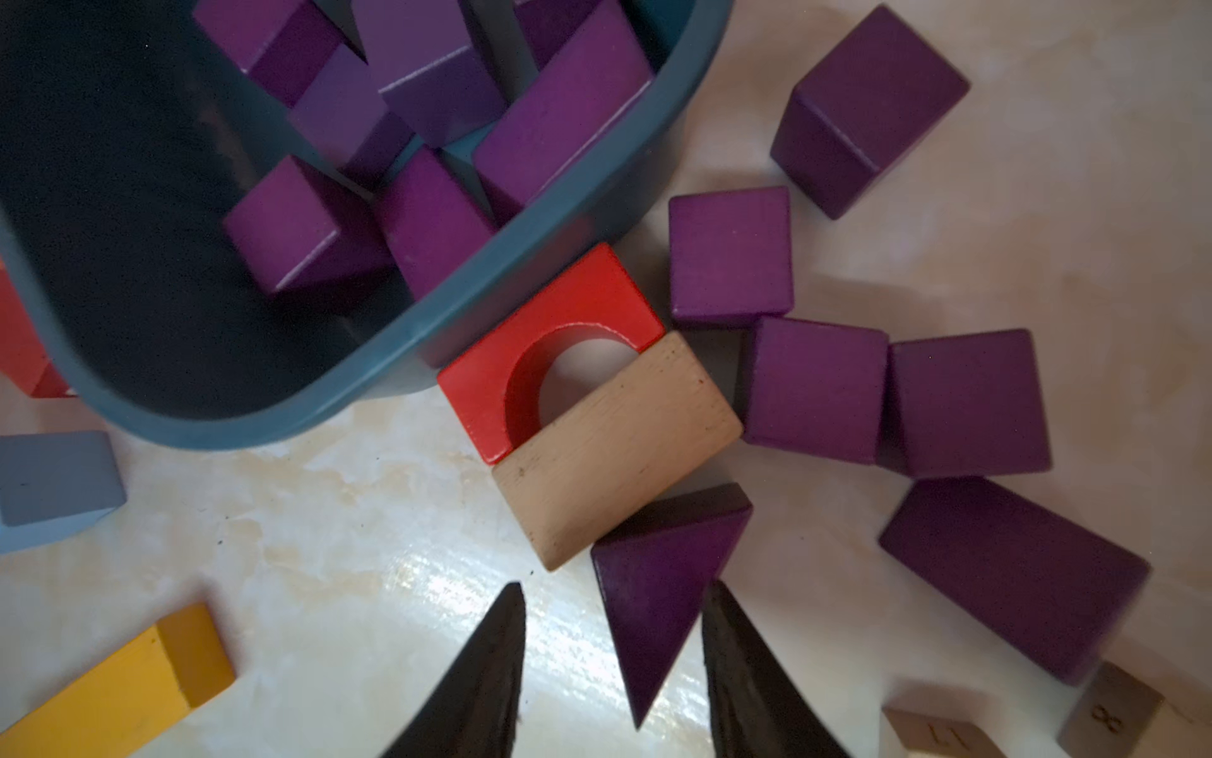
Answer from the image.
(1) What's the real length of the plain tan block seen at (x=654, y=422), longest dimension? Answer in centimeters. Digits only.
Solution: 5.9
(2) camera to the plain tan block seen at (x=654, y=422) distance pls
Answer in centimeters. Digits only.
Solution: 10.5
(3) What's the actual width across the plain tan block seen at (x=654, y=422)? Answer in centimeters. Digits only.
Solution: 2.8
